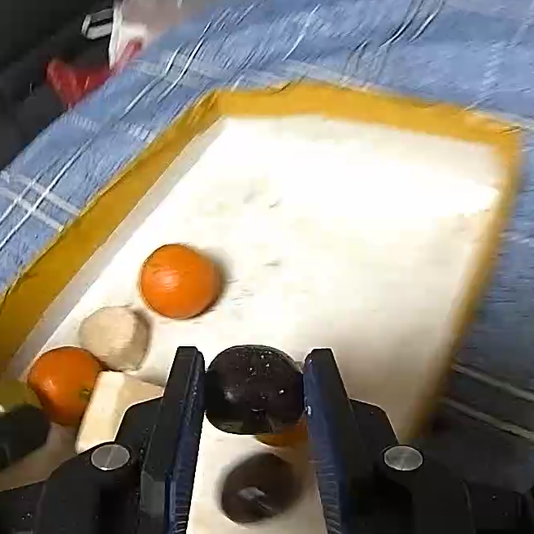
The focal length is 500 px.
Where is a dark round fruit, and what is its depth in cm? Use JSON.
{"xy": [253, 384], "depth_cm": 11.2}
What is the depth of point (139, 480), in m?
0.076
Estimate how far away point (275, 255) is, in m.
0.239
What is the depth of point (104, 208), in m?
0.259
